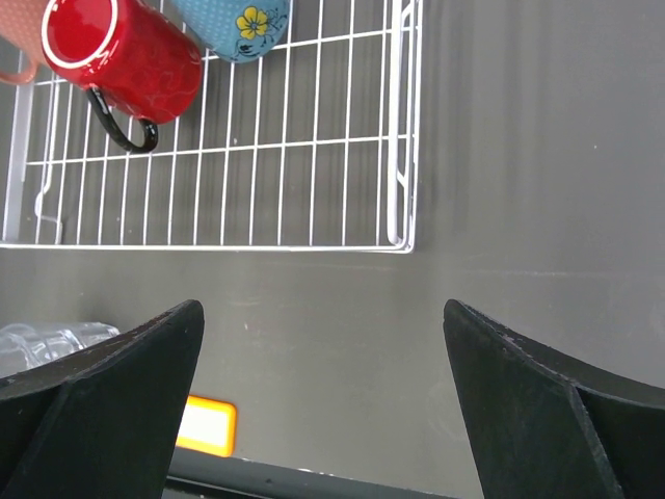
### If the picture were mirrored vertically, on which side of the pink mug near x=22, y=16 would the blue mug near x=241, y=30 show up, right or left?
right

### A bar sliding in from the right side of the image would reach which one last, the blue mug near x=241, y=30 or the red mug near x=116, y=49?
the red mug

### Would the test x > width / 2 evaluate to true for the red mug near x=116, y=49?
no

